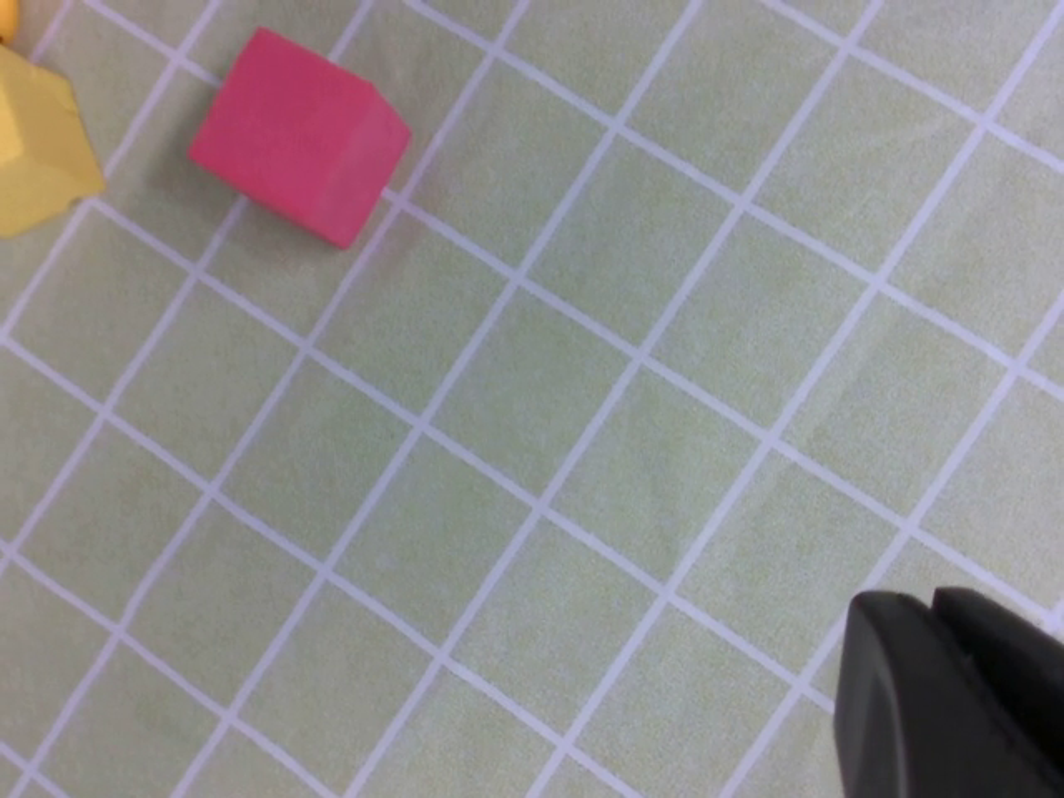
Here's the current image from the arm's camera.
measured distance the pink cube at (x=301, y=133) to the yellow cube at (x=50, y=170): 7.5 centimeters
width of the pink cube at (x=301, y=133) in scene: 4.7 centimeters
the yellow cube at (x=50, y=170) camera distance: 26.7 centimeters
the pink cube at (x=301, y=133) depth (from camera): 24.3 centimeters
